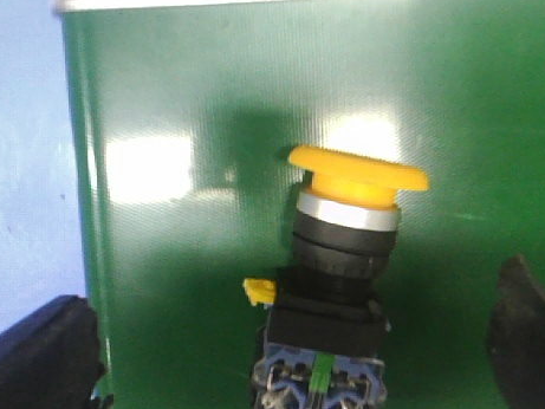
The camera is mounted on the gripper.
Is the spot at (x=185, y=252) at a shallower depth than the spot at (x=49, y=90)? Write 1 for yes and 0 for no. 1
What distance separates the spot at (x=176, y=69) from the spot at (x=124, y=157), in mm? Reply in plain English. The estimated distance from the spot at (x=124, y=157) to the spot at (x=176, y=69) is 32 millimetres.
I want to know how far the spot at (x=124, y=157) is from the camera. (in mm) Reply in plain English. The spot at (x=124, y=157) appears at a camera distance of 180 millimetres.
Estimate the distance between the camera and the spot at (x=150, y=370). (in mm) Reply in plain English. Looking through the camera, the spot at (x=150, y=370) is about 187 millimetres away.
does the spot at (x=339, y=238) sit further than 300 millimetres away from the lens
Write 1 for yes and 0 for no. 0
